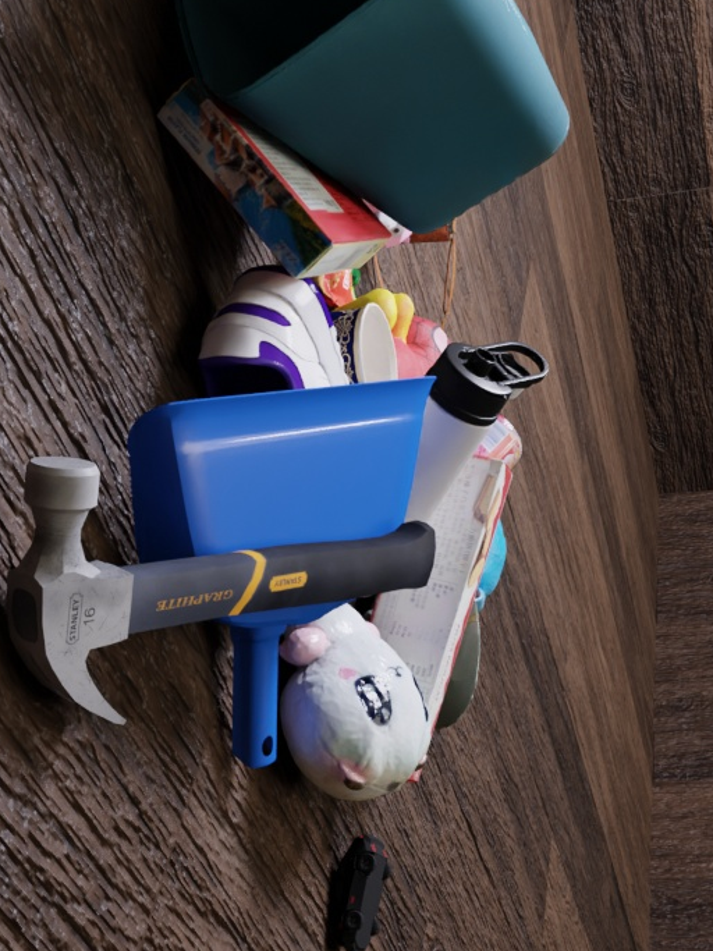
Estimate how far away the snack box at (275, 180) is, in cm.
89.1
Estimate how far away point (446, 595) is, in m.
1.04
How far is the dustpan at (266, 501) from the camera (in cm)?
82.2
